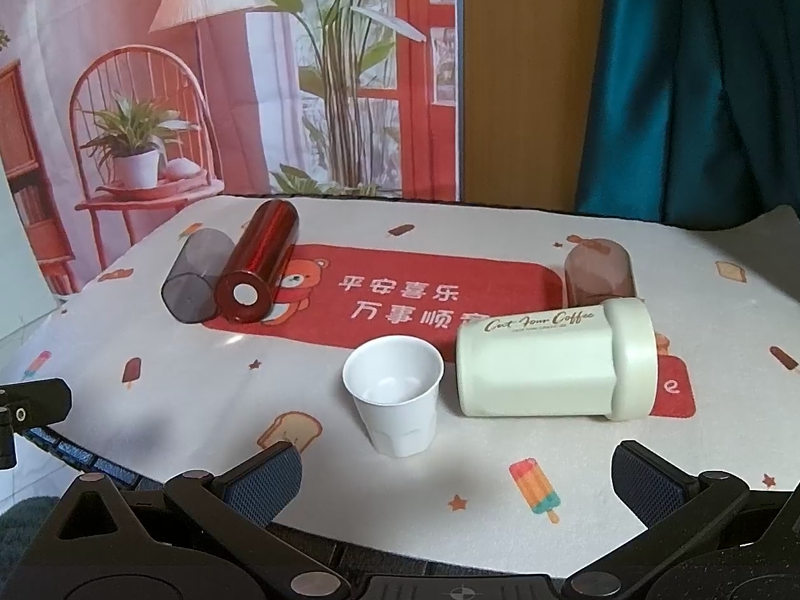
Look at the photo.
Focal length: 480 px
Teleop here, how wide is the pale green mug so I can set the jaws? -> 7 cm
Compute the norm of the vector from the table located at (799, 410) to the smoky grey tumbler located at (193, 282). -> 58 cm
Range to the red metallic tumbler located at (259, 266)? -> 43 cm
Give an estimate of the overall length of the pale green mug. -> 13 cm
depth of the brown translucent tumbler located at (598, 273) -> 43 cm
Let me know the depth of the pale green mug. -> 31 cm
